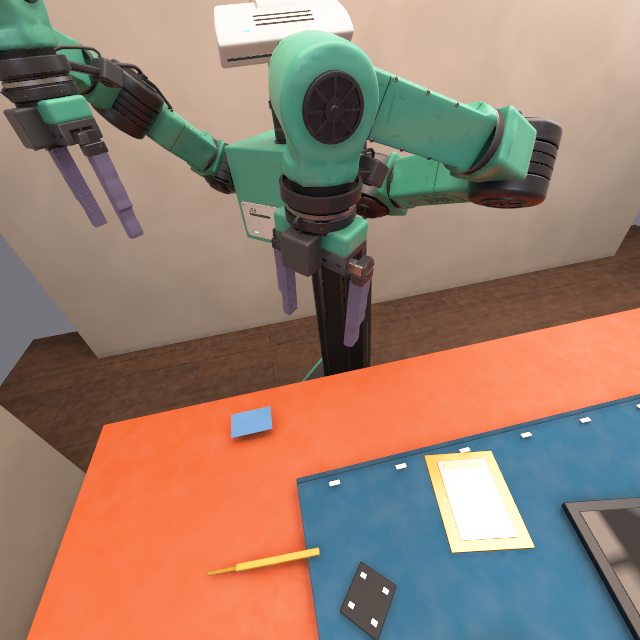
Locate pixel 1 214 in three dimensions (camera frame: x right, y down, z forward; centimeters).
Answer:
(-144.0, -47.7, 145.5)

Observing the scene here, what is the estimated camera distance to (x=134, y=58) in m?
1.22

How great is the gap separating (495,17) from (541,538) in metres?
1.88

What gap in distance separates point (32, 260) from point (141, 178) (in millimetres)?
720

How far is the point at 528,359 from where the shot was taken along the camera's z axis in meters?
0.81

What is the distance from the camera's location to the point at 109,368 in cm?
197.8

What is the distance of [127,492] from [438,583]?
0.59 meters

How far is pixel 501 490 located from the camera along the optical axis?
56.8cm

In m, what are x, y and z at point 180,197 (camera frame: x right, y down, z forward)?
(-0.676, -0.594, 1.559)

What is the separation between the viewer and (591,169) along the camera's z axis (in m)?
1.91

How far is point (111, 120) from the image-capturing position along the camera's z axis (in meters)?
0.53

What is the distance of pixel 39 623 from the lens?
0.50 meters

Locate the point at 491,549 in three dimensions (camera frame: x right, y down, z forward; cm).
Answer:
(26.9, 36.0, 50.5)

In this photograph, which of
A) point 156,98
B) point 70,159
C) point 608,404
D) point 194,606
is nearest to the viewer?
point 70,159

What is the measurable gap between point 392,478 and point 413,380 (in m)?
0.26

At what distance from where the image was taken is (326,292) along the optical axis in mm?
1041

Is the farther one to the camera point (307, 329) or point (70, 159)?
point (307, 329)

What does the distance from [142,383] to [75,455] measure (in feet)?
1.47

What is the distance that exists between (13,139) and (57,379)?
1.31 metres

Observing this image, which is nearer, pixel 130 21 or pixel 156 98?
pixel 156 98

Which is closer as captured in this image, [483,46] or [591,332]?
[591,332]

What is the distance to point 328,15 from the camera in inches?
20.20

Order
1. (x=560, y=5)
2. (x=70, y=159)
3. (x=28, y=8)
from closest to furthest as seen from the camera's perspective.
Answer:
1. (x=28, y=8)
2. (x=70, y=159)
3. (x=560, y=5)
